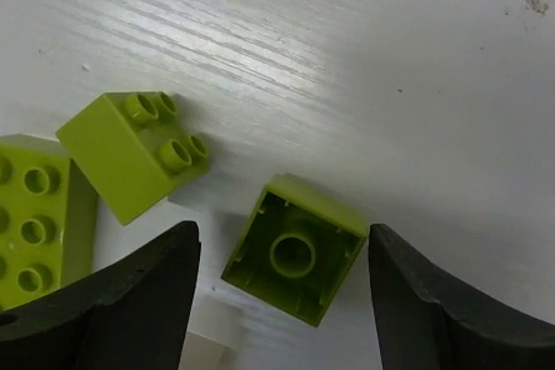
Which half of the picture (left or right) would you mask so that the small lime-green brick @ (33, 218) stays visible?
right
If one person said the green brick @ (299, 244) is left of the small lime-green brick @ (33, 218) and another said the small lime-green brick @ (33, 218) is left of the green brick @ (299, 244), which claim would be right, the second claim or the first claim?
the second claim
